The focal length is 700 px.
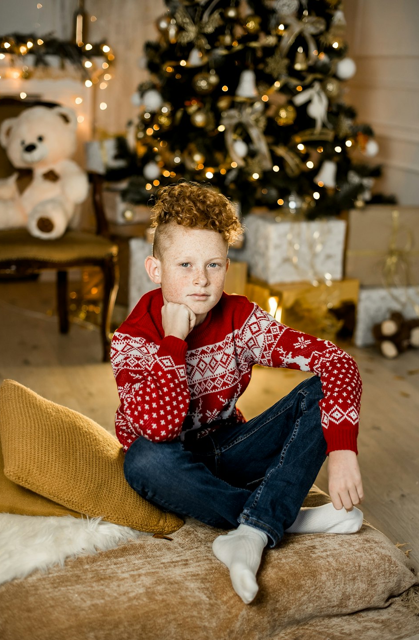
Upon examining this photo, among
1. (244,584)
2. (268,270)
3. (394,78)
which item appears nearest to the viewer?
(244,584)

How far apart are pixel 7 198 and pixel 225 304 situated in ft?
6.39

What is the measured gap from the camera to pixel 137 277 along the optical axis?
3194mm

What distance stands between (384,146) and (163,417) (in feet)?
9.91

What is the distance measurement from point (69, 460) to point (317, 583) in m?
0.55

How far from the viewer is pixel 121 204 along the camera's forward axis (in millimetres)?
3460

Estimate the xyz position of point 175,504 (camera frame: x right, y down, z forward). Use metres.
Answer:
(-0.07, 0.37, 1.40)

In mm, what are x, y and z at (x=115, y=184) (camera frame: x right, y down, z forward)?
(-492, -706, 3660)

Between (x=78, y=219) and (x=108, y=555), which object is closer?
(x=108, y=555)

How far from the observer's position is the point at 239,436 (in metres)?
1.56

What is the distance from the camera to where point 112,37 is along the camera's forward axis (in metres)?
4.27

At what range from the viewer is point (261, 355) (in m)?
1.51

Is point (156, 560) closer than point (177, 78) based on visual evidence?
Yes

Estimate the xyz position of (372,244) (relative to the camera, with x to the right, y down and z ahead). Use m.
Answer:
(0.76, -0.35, 3.26)

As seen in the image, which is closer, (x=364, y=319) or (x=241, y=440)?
(x=241, y=440)

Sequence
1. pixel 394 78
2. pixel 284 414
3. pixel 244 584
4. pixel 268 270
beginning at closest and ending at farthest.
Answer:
pixel 244 584 < pixel 284 414 < pixel 268 270 < pixel 394 78

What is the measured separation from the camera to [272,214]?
3.22m

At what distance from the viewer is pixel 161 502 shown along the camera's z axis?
1.41 metres

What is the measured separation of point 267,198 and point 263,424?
179 cm

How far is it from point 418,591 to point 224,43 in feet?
7.66

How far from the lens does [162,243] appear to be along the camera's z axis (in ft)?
4.74

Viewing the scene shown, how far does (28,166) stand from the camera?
3.17 meters

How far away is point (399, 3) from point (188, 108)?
148 cm
